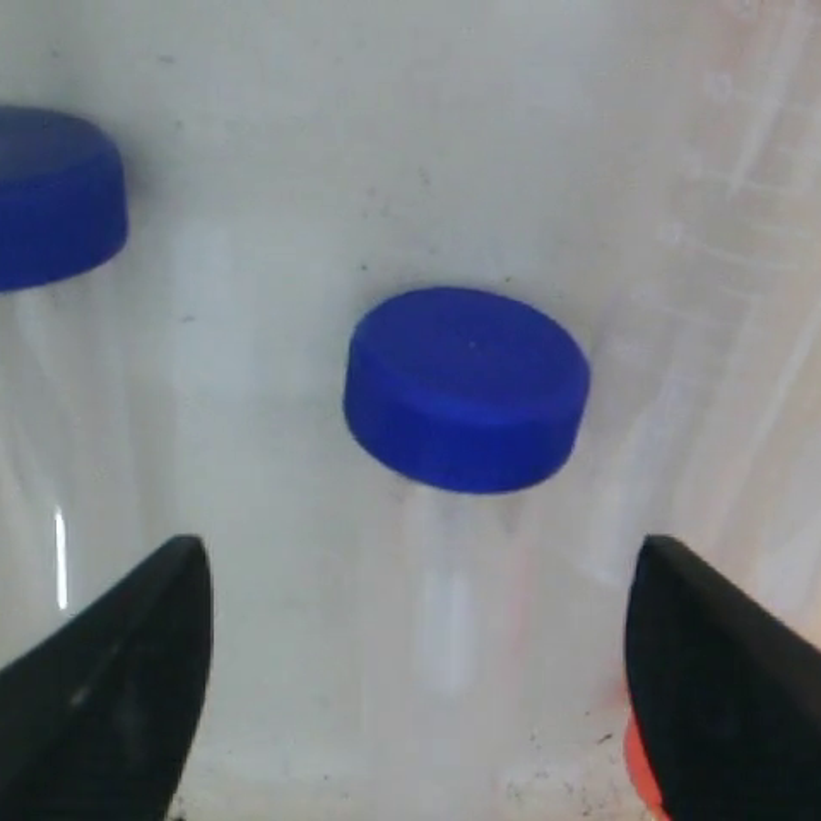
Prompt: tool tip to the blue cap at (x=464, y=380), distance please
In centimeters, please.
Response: Distance is 3.3 centimeters.

